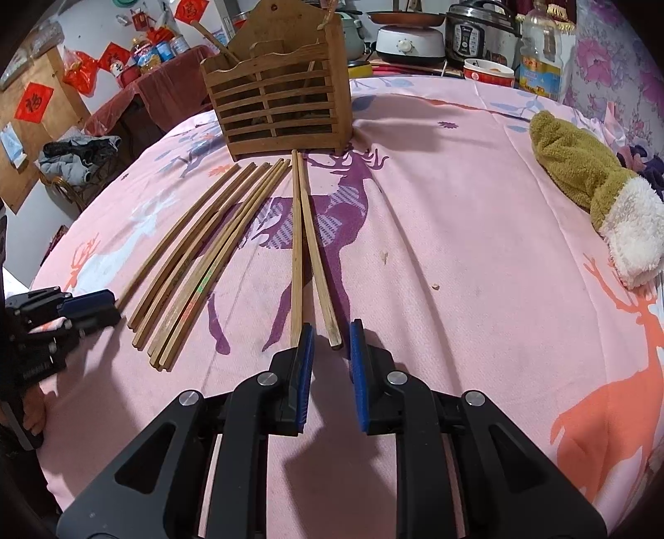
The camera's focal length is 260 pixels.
[INFO] camera depth of the surface at (479, 108) (millimeters): 288
[INFO] the surface at (541, 168) observed depth (millimeters): 185
[INFO] the surface at (280, 266) z distance from camera (millimeters): 157
[INFO] camera range to the surface at (413, 328) (millimeters): 118
[INFO] the surface at (453, 255) z-depth (millimeters): 140
